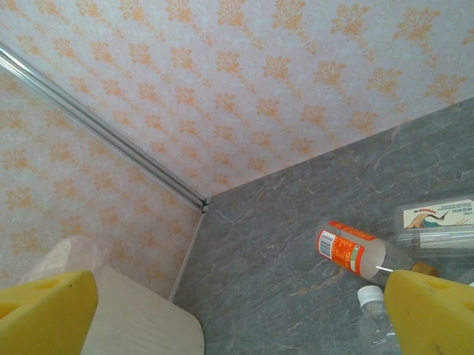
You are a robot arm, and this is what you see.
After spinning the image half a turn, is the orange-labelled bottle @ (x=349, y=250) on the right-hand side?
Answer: no
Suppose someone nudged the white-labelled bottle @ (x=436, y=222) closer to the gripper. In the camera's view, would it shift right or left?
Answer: left
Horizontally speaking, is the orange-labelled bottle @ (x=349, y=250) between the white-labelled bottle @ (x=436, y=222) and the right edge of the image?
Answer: no
